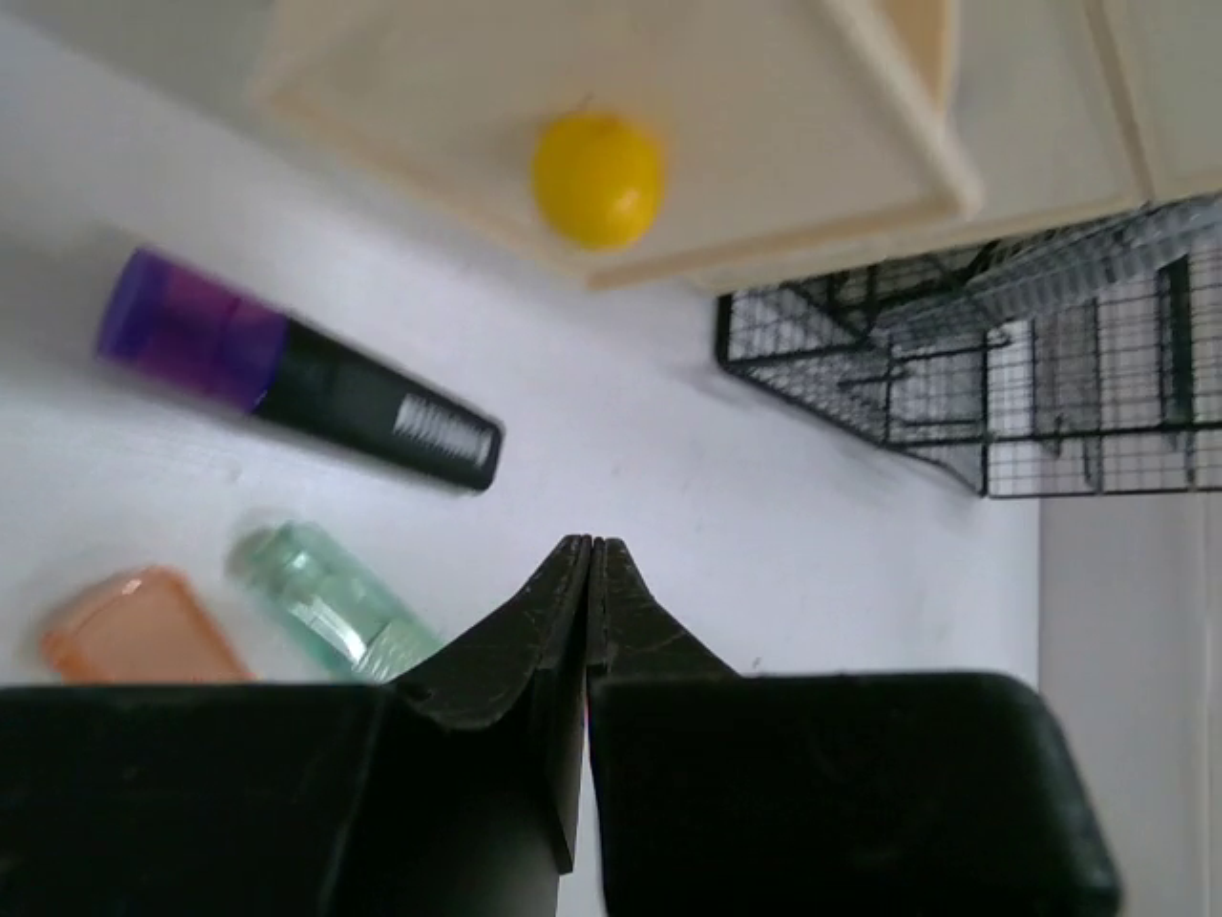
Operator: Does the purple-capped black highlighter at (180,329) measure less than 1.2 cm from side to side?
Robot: no
